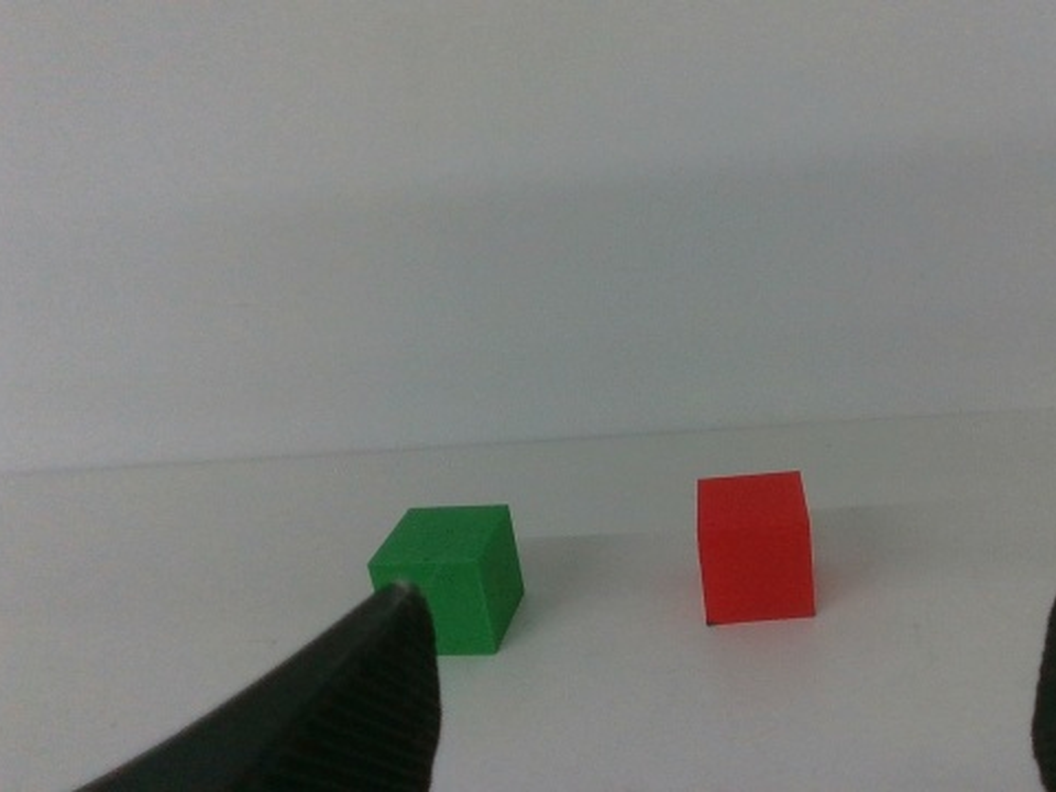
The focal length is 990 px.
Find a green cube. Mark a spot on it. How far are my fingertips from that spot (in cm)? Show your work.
Where the fingertips would meet: at (731, 669), depth ≈ 11.9 cm
Green cube: at (447, 551), depth ≈ 44.1 cm
Forward = object depth - fingertip depth = 44.1 - 11.9 = 32.2 cm
Right of the fingertips ≈ -10.6 cm
Down from the fingertips ≈ 3.4 cm
Straight-line distance = √(forward² + right² + down²) = √(32.2² + (-10.6)² + 3.4²) = 34.1 cm
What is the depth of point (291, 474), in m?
0.665
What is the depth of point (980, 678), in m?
0.404
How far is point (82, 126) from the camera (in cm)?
60.6
